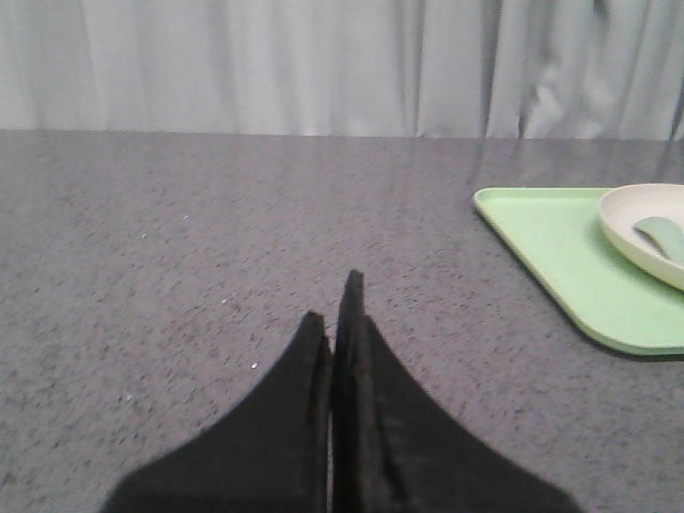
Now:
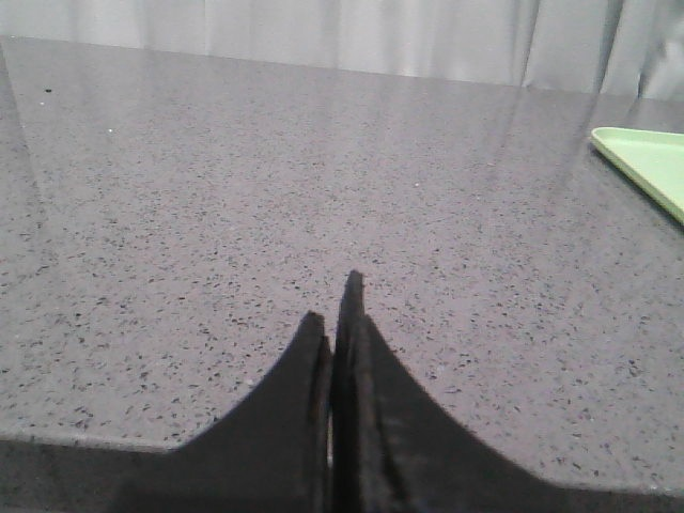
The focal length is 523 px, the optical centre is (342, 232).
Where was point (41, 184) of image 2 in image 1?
out of view
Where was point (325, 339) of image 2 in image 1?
on the gripper
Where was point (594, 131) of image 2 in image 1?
[476, 194]
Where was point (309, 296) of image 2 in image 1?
hidden
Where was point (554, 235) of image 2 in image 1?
[435, 324]
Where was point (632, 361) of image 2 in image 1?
hidden
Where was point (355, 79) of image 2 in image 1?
[256, 144]
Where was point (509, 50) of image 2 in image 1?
[400, 104]
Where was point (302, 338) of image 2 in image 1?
on the gripper
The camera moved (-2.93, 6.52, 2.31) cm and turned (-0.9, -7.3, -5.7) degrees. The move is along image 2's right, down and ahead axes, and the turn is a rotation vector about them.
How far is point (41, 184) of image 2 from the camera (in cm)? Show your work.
Same point in image 1: out of view, so can't triangulate
Depth by eye ≈ 33.7 cm
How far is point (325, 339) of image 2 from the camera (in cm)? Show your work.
Same point in image 1: it moves with the camera, so can't triangulate
Depth by eye ≈ 11.0 cm
